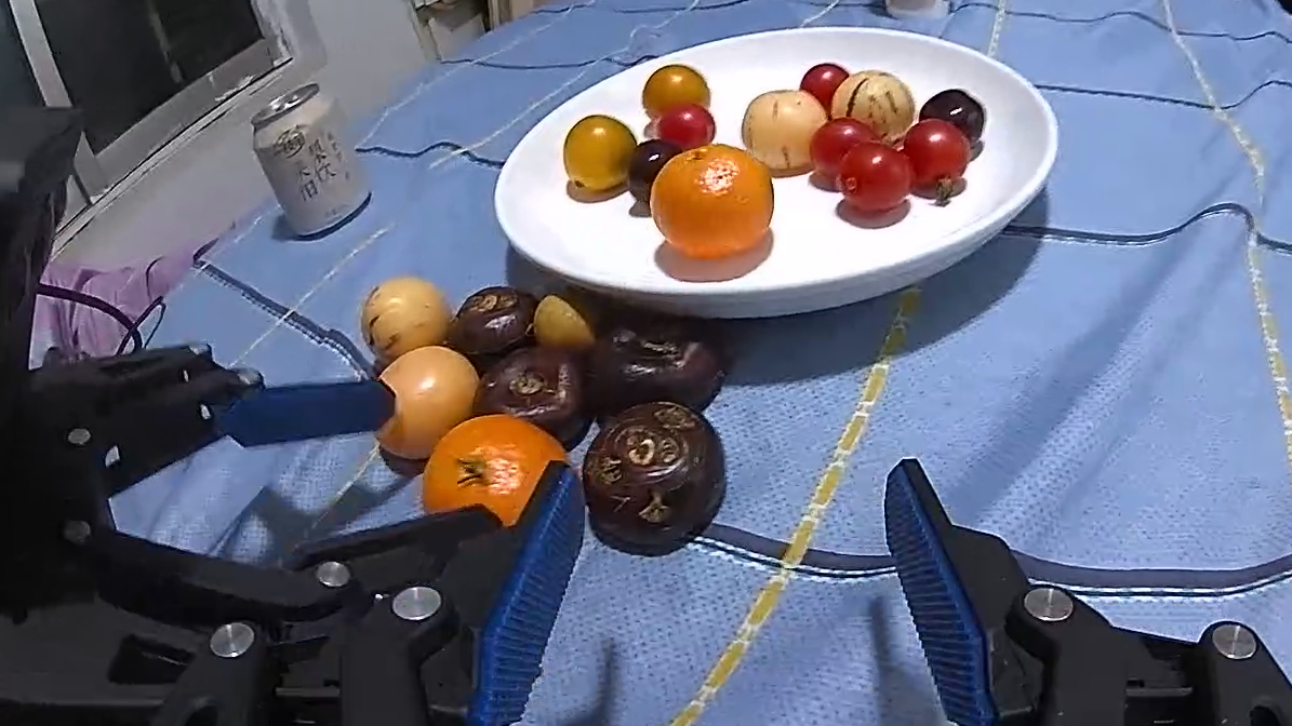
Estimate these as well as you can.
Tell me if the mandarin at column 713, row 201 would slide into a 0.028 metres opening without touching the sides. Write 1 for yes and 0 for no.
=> 0
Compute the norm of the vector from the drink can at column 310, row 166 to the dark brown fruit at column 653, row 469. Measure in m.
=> 0.335 metres.
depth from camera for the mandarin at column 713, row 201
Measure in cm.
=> 23.7 centimetres.
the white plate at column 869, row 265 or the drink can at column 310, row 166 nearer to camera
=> The white plate.
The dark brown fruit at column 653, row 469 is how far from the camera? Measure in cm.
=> 17.5 centimetres.
